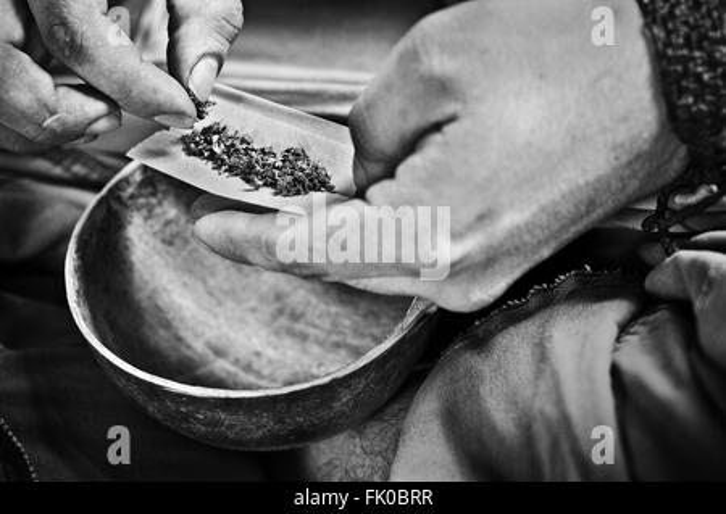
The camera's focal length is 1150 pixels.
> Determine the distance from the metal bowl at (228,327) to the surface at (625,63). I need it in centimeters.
21.1 centimeters
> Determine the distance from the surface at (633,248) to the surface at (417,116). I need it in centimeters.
10.8 centimeters
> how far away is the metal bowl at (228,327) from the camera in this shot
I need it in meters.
0.466 meters
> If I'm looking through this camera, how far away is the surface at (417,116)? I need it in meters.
0.320 meters
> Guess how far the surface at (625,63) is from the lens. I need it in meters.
0.319 meters
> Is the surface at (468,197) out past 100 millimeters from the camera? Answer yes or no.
yes
